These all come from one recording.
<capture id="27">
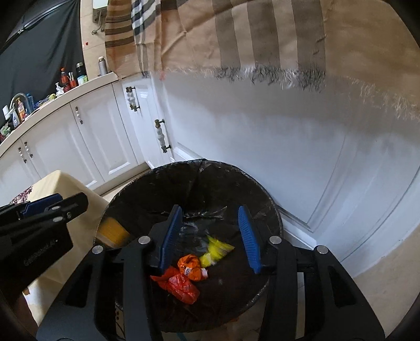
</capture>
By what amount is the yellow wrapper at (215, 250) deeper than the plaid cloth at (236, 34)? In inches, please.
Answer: approximately 5.7in
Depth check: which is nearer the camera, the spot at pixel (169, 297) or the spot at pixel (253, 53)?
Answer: the spot at pixel (253, 53)
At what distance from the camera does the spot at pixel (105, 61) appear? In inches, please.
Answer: approximately 36.3in
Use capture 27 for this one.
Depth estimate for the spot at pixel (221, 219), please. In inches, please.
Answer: approximately 11.8in
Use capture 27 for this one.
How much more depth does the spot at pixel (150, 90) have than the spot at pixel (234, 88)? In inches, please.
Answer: approximately 10.1in
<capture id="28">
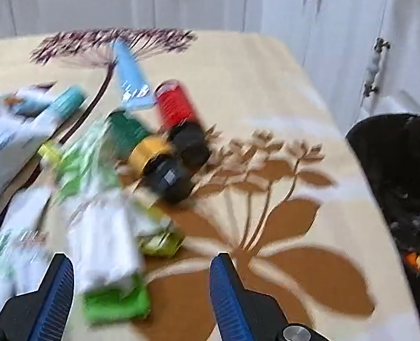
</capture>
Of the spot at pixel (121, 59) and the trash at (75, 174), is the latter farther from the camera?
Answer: no
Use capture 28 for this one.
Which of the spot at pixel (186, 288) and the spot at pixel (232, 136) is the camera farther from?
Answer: the spot at pixel (232, 136)
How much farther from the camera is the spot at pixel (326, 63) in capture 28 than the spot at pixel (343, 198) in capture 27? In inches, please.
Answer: 27.1in
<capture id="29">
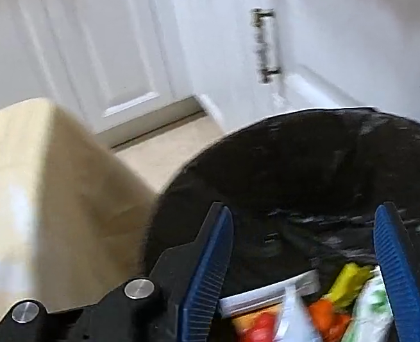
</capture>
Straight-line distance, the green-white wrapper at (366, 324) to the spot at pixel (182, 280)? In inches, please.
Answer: approximately 10.5in
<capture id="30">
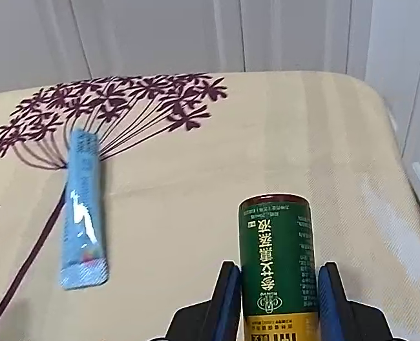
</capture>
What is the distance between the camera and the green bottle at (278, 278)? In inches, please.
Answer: approximately 4.2in
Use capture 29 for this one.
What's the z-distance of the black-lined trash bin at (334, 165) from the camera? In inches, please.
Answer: approximately 14.5in
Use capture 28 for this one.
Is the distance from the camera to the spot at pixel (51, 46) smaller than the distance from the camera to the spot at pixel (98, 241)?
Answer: no
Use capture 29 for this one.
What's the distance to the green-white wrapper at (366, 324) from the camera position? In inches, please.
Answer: approximately 11.6in
